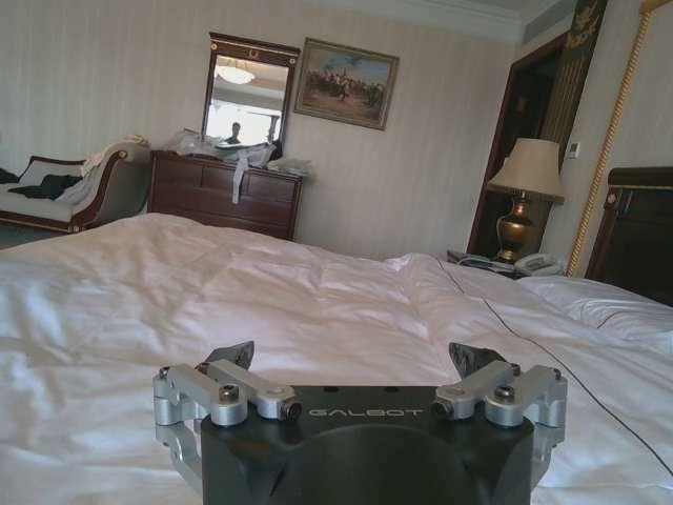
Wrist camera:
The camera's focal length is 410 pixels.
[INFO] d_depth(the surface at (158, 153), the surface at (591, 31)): 0.8 metres
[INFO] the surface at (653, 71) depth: 1.9 metres
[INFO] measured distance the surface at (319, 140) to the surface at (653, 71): 2.4 metres
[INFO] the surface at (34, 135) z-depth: 3.6 metres
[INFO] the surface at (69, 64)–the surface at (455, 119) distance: 3.4 metres
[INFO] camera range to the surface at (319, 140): 3.6 metres
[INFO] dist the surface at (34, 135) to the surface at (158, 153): 1.4 metres
